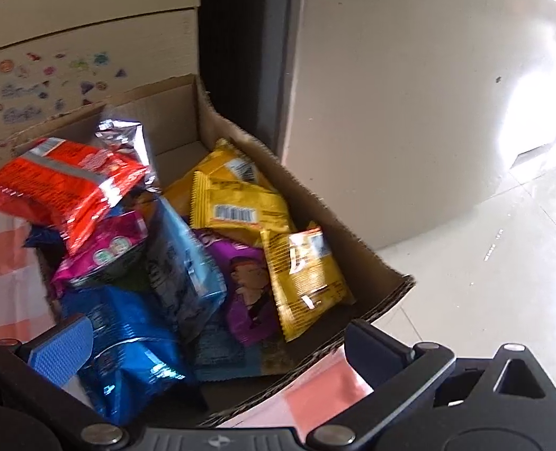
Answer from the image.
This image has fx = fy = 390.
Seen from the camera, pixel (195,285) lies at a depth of 22.2 centimetres.
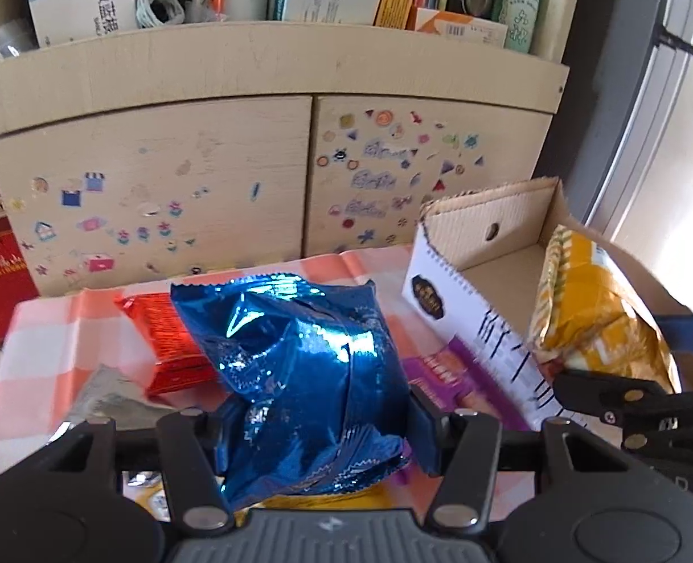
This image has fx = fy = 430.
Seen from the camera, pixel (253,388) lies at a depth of 11.3 centimetres.
